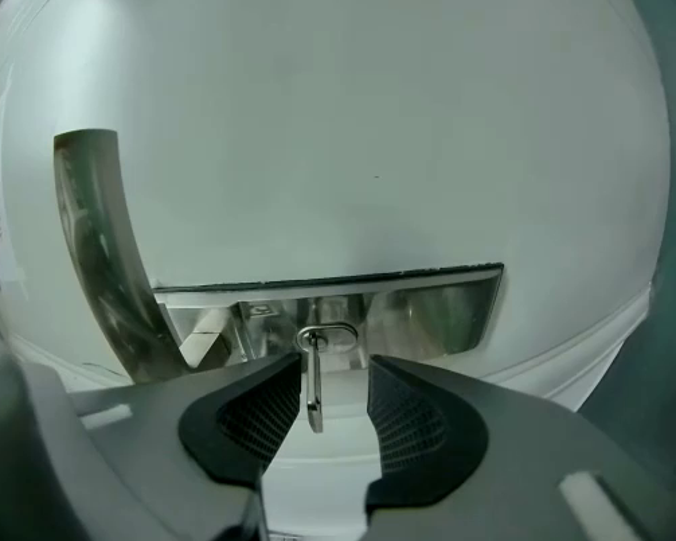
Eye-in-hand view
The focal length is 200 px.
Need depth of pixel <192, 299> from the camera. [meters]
Pixel <192, 299> sits about 0.120 meters away.

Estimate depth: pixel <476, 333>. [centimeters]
Pixel <476, 333> sits about 15.0 centimeters away.

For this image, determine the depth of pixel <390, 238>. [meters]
Somewhere near 0.118 meters.

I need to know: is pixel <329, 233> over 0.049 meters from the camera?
yes

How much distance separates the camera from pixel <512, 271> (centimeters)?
Somewhere near 13.3 centimeters.

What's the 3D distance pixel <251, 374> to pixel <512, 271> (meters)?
Close to 0.188 meters.

